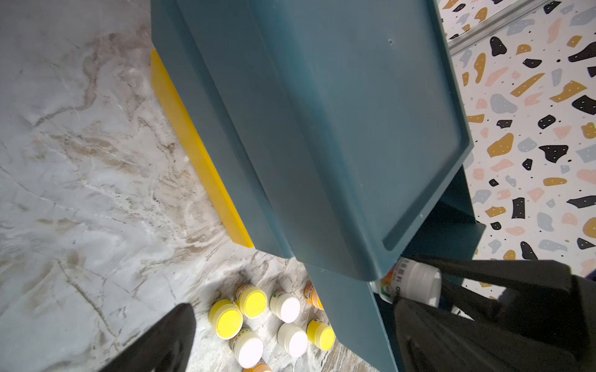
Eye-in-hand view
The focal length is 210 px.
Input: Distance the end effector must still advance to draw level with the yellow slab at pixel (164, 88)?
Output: 161 mm
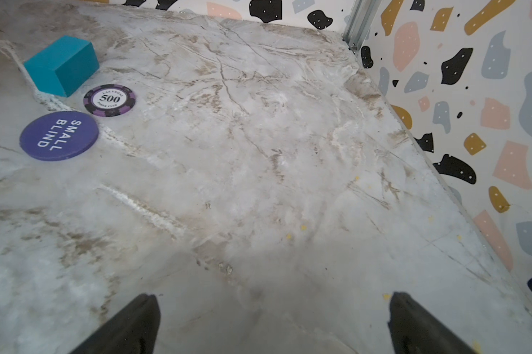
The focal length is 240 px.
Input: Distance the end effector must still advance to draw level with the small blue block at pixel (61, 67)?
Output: 149 mm
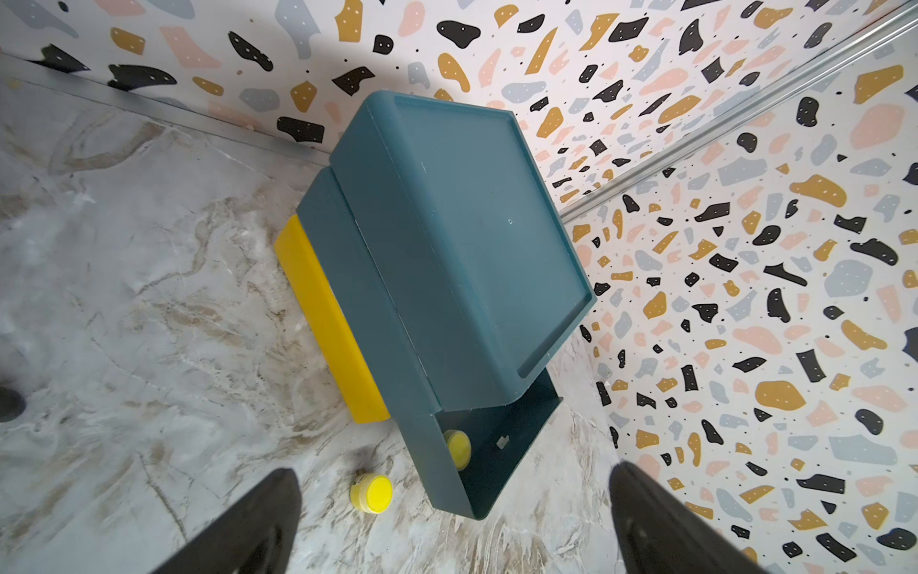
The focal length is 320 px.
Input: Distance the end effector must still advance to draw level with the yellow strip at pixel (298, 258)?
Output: 231 mm
